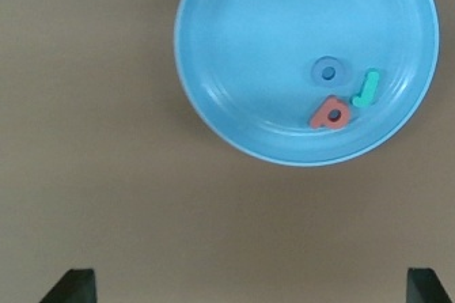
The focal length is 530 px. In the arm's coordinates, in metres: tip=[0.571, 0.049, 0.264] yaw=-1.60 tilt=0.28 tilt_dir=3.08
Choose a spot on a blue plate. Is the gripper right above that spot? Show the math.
Blue plate: pixel (307, 27)
Where the gripper would land: (275, 36)
Offset right in the image ~ 0.026 m
Offset up in the image ~ 0.007 m
Image right, in the arm's axes = (cos(yaw), sin(yaw)) = (cos(-1.60), sin(-1.60)) = (-0.029, -1.000)
Image up, in the arm's axes = (-sin(yaw), cos(yaw)) = (1.000, -0.029)
Move = offset right * image right + offset up * image up = 0.026 * (-0.029, -1.000) + 0.007 * (1.000, -0.029) = (0.006, -0.026) m
New position = tip + move = (0.571, 0.049) + (0.006, -0.026) = (0.577, 0.023) m
Length of the move = sqrt(0.006**2 + (-0.026)**2) = 0.027 m
Lined up (within 0.02 m)? 0.027 >= 0.02, so no
